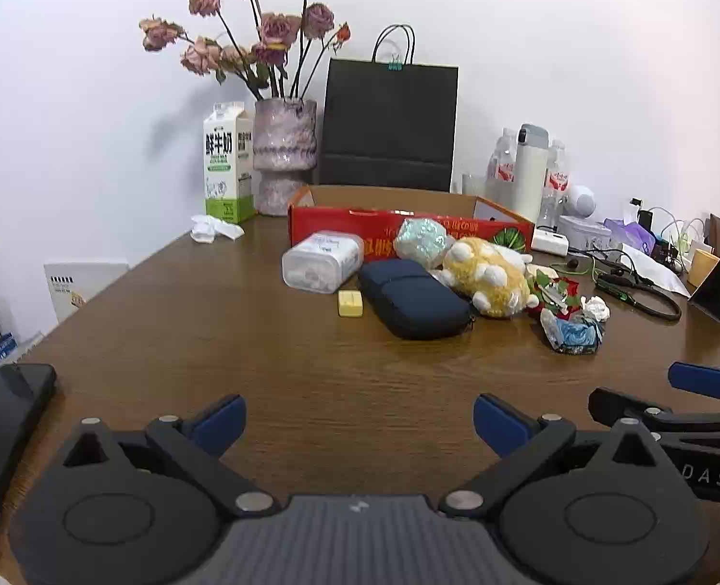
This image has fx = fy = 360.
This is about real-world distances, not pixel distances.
Any idea how far the spot at (578, 225) is from the spot at (237, 159)? about 25.0 inches
The spot at (417, 322): less than 5 inches from camera? no
Roughly how far is the spot at (404, 290) from the spot at (347, 376) in the actual scene? about 4.2 inches
How far is the spot at (206, 436) located from the spot at (252, 213)? about 25.1 inches
